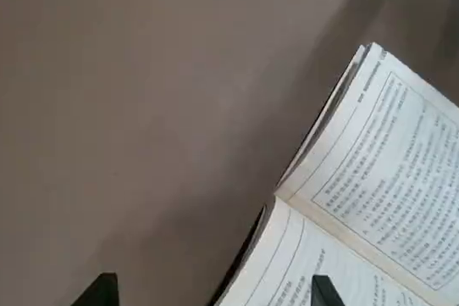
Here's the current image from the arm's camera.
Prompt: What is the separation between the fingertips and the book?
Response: 5.6 inches

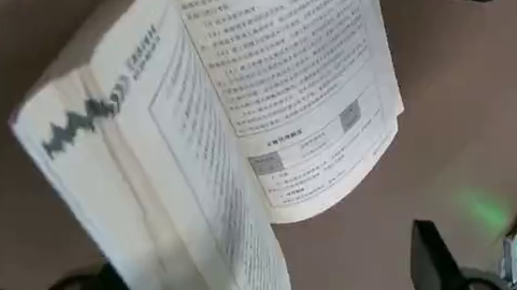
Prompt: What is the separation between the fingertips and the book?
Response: 2.0 inches

